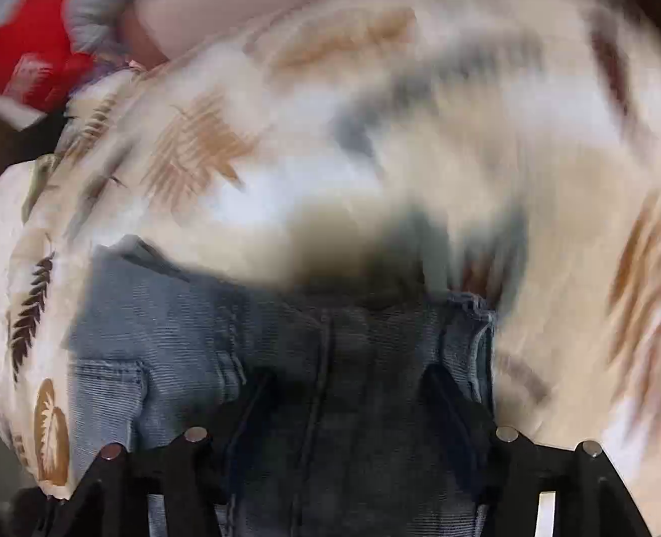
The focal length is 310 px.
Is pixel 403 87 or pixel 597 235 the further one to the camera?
pixel 403 87

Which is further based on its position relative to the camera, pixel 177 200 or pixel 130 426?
pixel 177 200

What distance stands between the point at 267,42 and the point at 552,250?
1.121 feet

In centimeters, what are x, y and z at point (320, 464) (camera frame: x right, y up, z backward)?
(-0.4, -7.2, -9.8)

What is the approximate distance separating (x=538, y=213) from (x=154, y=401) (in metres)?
0.197

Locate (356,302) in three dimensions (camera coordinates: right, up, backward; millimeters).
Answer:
(11, -14, -131)

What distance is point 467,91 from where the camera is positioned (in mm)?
156

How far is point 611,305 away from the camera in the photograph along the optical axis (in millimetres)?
85

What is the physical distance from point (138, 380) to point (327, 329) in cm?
10.0

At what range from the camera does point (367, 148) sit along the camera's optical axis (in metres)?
0.162

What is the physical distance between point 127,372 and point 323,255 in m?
0.119

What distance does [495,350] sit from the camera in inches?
4.31

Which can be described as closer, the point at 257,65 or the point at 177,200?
the point at 177,200

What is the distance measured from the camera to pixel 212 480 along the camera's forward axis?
5.9 cm

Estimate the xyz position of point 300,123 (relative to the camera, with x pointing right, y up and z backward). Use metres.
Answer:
(-0.021, 0.097, -0.191)

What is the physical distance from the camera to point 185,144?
0.241 meters

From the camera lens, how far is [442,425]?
3.33 inches

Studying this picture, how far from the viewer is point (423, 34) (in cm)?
19.9

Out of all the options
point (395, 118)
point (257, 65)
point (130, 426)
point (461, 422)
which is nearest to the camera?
point (461, 422)

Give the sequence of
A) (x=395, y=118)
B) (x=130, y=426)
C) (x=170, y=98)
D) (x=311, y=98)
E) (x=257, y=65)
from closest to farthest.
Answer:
(x=130, y=426) → (x=395, y=118) → (x=311, y=98) → (x=257, y=65) → (x=170, y=98)

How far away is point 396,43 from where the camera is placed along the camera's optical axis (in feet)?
0.667

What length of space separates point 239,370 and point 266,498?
0.055 meters

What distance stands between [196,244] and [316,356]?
11.7 cm
